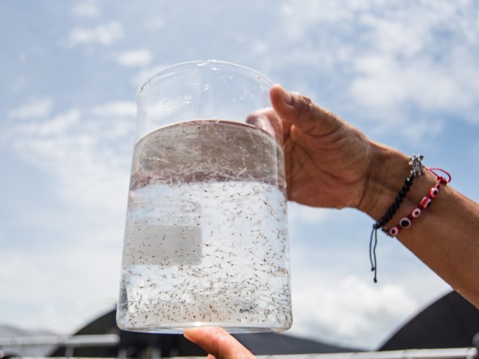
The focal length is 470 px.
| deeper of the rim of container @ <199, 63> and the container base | The rim of container. |
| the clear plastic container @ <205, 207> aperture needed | 4.7 inches. |
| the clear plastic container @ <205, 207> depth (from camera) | 13.7 inches. |
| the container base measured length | 4.8 inches. |
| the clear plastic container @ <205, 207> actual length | 7.9 inches. |
